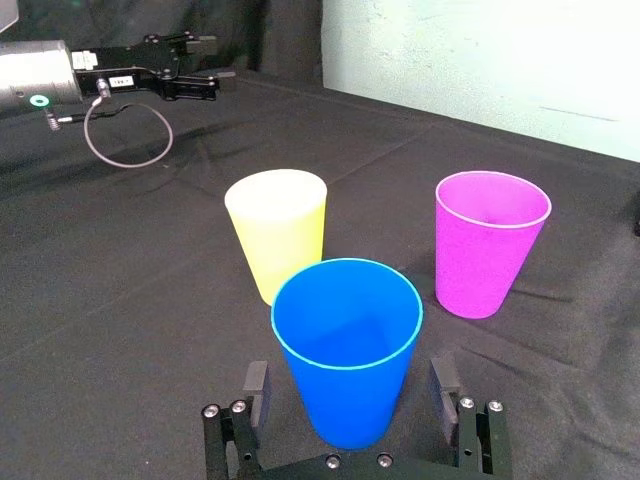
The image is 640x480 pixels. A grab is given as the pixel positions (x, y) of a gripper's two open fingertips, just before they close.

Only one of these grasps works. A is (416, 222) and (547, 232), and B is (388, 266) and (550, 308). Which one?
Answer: A

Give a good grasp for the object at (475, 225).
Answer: [[415, 224], [557, 251]]

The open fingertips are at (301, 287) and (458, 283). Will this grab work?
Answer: No

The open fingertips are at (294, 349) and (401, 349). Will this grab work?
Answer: No

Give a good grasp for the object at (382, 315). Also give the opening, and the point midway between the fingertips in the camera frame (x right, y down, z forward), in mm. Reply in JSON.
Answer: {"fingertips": [[256, 351], [440, 347]], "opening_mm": 86, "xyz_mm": [11, 48, 183]}

